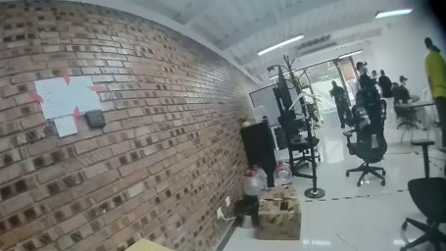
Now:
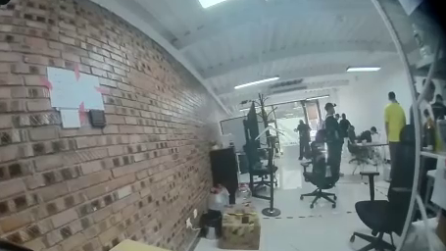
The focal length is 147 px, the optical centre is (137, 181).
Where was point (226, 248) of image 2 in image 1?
[264, 239]
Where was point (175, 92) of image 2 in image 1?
[188, 70]
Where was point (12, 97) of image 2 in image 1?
[6, 120]
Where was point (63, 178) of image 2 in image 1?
[67, 186]
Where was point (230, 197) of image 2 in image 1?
[268, 179]
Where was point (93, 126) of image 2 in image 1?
[92, 128]
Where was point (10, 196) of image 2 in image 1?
[19, 210]
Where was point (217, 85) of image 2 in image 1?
[238, 54]
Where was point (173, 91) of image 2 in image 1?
[184, 70]
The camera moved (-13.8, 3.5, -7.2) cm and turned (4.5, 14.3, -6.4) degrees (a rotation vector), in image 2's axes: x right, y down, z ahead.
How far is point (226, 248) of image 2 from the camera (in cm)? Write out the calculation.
In image 1: (264, 239)
Lens distortion: too large to triangulate
Depth: about 142.2 cm
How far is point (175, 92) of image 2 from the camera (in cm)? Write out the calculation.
In image 1: (188, 70)
Lens distortion: too large to triangulate
Depth: about 153.0 cm
